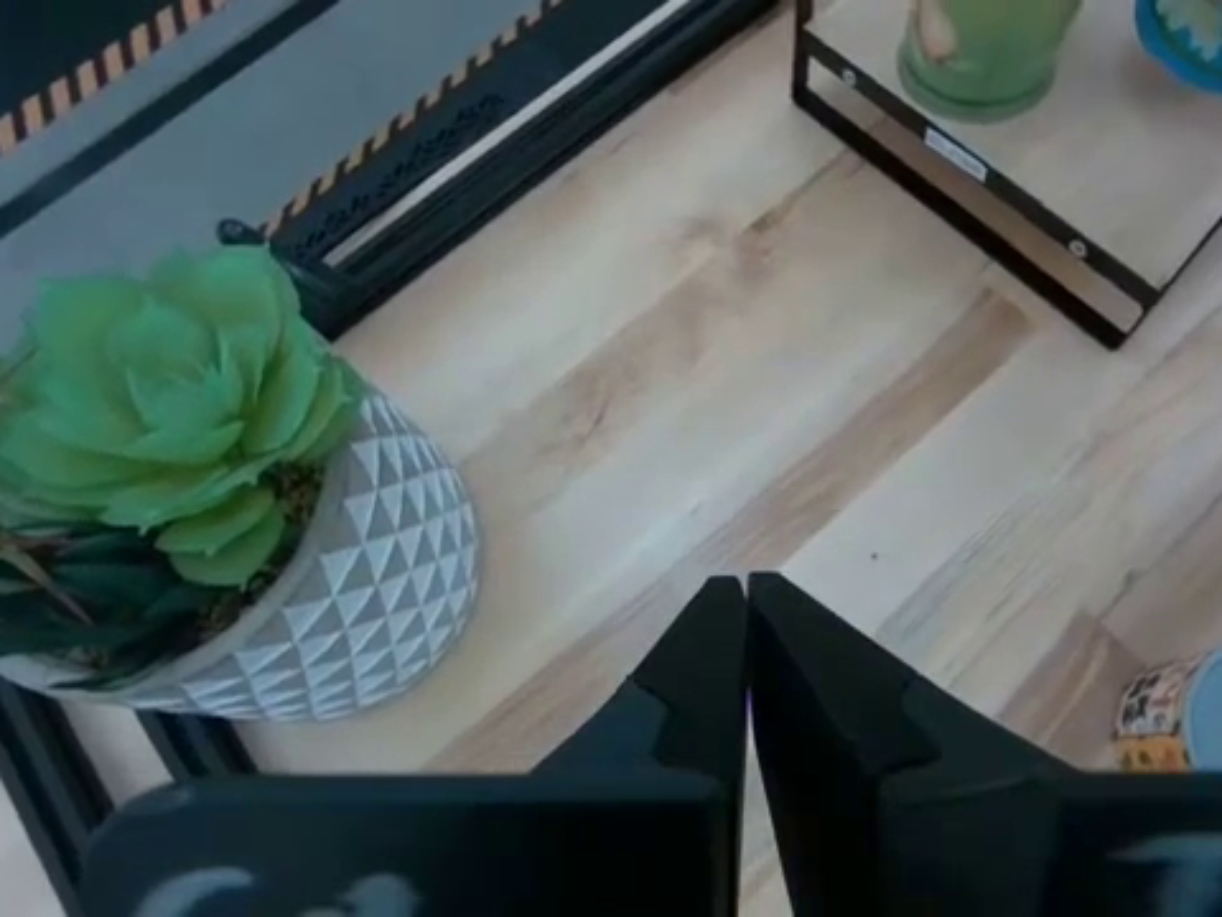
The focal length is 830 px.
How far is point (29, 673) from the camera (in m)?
0.21
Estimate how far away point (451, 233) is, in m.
0.41
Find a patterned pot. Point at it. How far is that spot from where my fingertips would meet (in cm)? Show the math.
Where the fingertips would meet: at (741, 611), depth ≈ 11.0 cm
Patterned pot: at (981, 42), depth ≈ 32.2 cm
Ahead = object depth - fingertip depth = 32.2 - 11.0 = 21.2 cm
Right of the fingertips ≈ 11.5 cm
Down from the fingertips ≈ -18.6 cm
Total distance = √(ahead² + right² + down²) = √(21.2² + 11.5² + (-18.6)²) = 30.5 cm
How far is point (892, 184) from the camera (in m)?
0.40
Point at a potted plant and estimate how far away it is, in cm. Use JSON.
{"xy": [184, 546], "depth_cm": 20.3}
